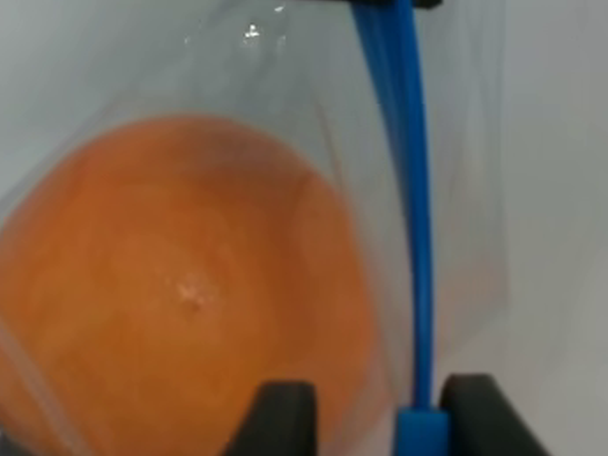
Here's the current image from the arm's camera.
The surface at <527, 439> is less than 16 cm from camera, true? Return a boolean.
true
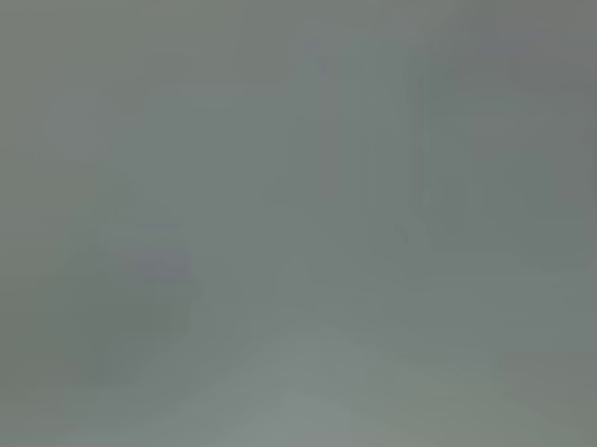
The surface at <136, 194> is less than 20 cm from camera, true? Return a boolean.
false
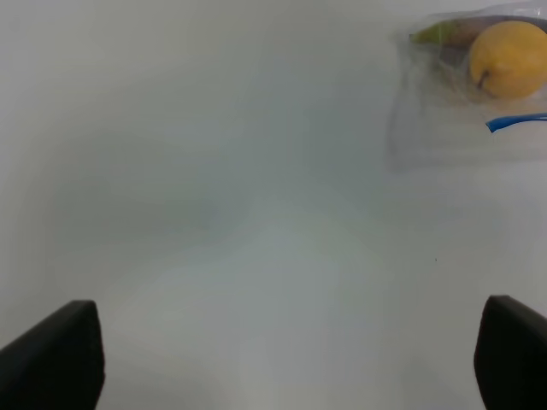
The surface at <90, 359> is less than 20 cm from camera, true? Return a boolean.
true
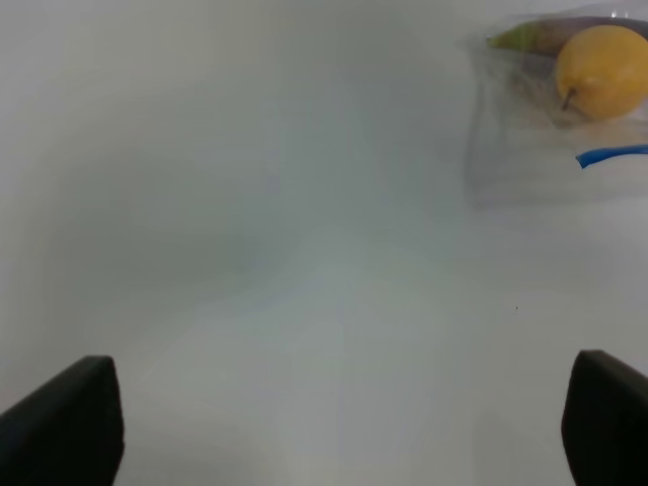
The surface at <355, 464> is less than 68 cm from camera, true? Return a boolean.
true
